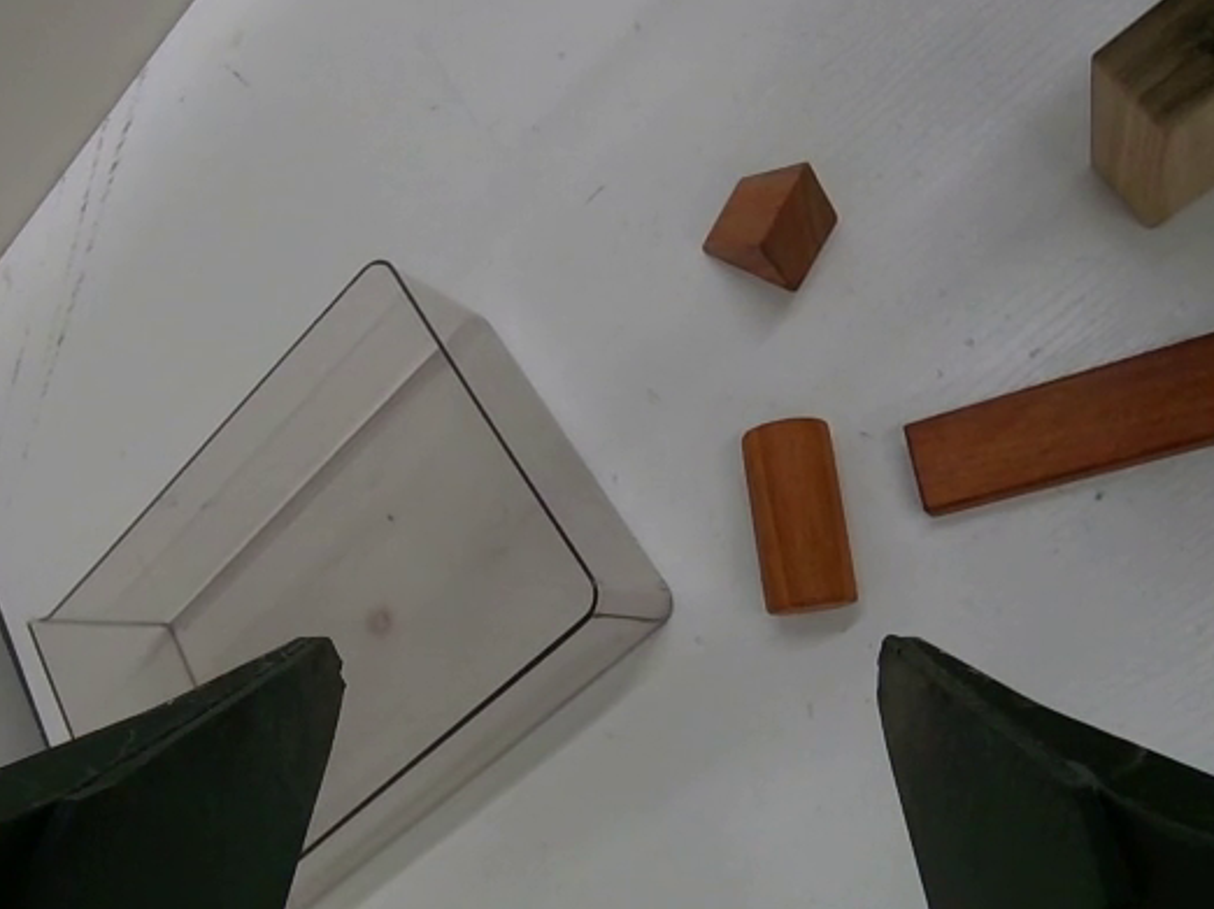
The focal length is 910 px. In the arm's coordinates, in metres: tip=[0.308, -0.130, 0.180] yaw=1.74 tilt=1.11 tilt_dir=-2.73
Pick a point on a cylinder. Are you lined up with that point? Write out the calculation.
Cylinder: at (803, 545)
Spot straight below the gripper: (848, 678)
Error right in the image ≈ -0.005 m
Error up in the image ≈ 0.040 m
Image right, in the arm's axes = (cos(yaw), sin(yaw)) = (cos(1.74), sin(1.74)) = (-0.168, 0.986)
Image up, in the arm's axes = (-sin(yaw), cos(yaw)) = (-0.986, -0.168)
Move = error right × image right + error up × image up = -0.005 × (-0.168, 0.986) + 0.040 × (-0.986, -0.168) = (-0.039, -0.012) m
Target = tip + move = (0.308, -0.130) + (-0.039, -0.012) = (0.269, -0.142) m
Length of the move = √((-0.039)² + (-0.012)²) = 0.041 m
Lined up (within 0.02 m)? 0.041 ≥ 0.02, so no
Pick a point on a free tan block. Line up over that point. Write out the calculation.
Free tan block: at (1180, 84)
Spot straight below the gripper: (848, 678)
Error right in the image ≈ 0.103 m
Error up in the image ≈ 0.138 m
Image right, in the arm's axes = (cos(yaw), sin(yaw)) = (cos(1.74), sin(1.74)) = (-0.168, 0.986)
Image up, in the arm's axes = (-sin(yaw), cos(yaw)) = (-0.986, -0.168)
Move = error right × image right + error up × image up = 0.103 × (-0.168, 0.986) + 0.138 × (-0.986, -0.168) = (-0.153, 0.078) m
Target = tip + move = (0.308, -0.130) + (-0.153, 0.078) = (0.155, -0.052) m
Length of the move = √((-0.153)² + 0.078²) = 0.172 m
Lined up before moving (within 0.02 m)? 0.172 ≥ 0.02, so no
